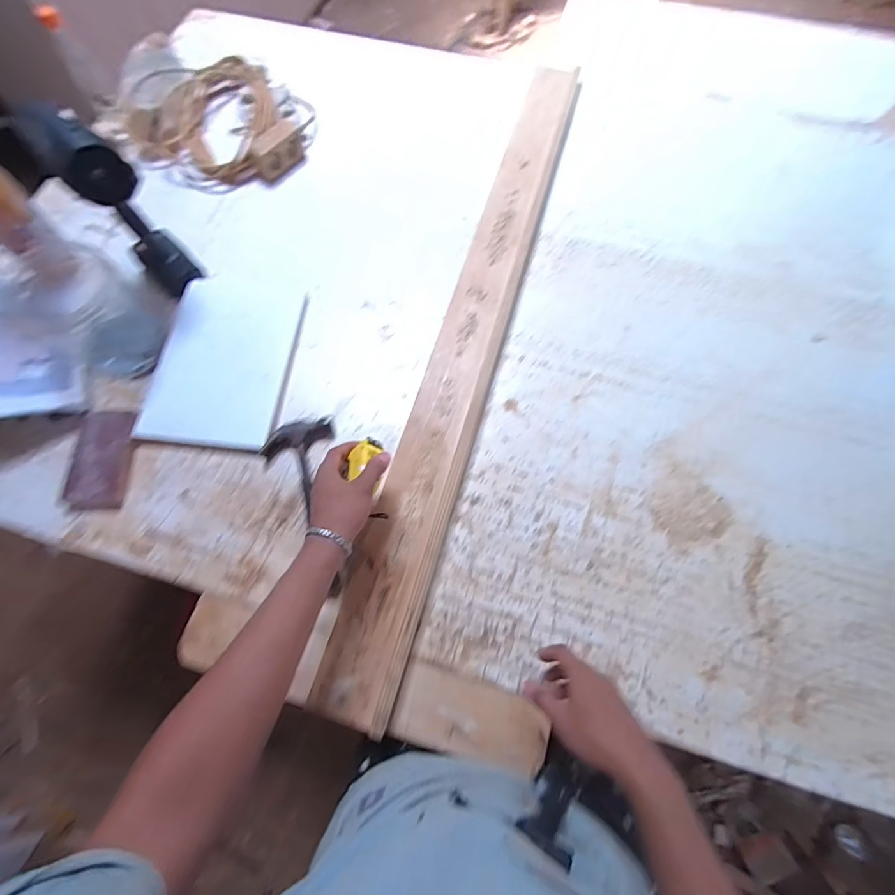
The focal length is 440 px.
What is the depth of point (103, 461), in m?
0.650
